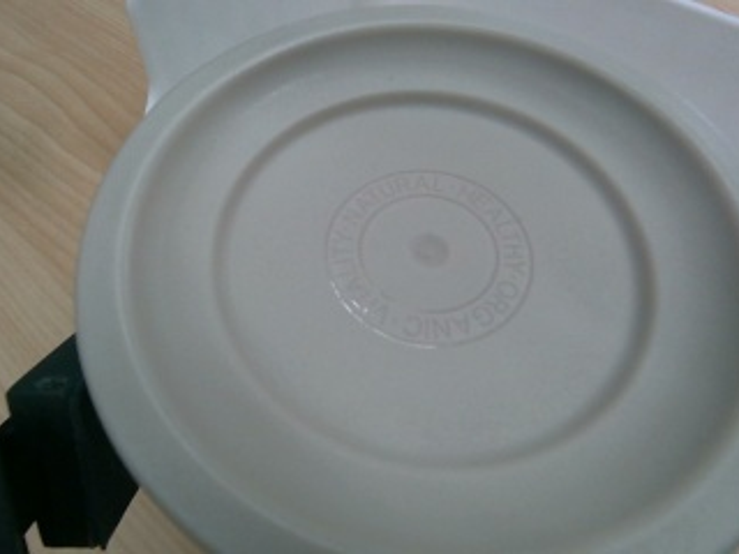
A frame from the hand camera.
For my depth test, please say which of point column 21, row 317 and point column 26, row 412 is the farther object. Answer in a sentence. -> Point column 21, row 317 is further away.
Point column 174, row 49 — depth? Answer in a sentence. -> I'd estimate 193 millimeters.
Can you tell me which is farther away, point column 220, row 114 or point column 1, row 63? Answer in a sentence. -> That's point column 1, row 63.
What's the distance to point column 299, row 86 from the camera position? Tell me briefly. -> Close to 87 millimeters.
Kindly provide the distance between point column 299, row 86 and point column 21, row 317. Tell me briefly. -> Approximately 179 millimeters.
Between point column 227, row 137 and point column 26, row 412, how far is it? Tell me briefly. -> Close to 49 millimeters.
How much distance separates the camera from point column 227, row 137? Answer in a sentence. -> Its depth is about 81 millimeters.
